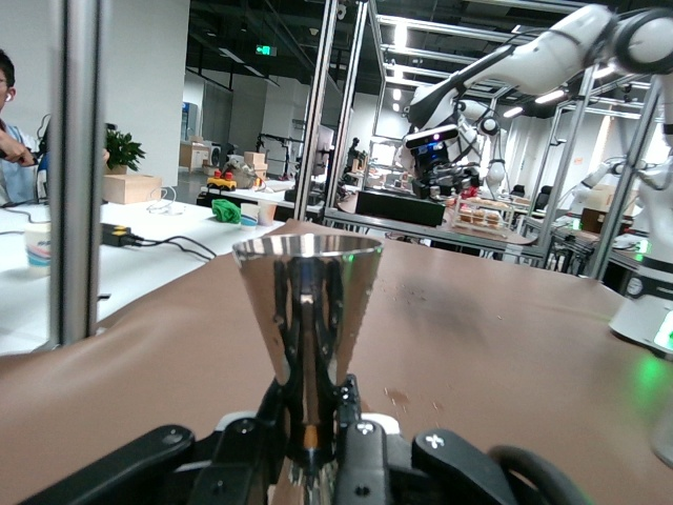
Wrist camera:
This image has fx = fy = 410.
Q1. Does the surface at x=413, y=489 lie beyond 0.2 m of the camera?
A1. no

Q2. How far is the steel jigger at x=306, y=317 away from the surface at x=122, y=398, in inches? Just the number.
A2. 16.5

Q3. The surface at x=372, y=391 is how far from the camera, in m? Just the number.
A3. 0.531

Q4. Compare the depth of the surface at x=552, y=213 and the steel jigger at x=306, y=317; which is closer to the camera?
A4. steel jigger at x=306, y=317

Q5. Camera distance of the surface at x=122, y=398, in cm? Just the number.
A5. 43.3

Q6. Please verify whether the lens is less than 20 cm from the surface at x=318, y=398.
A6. yes

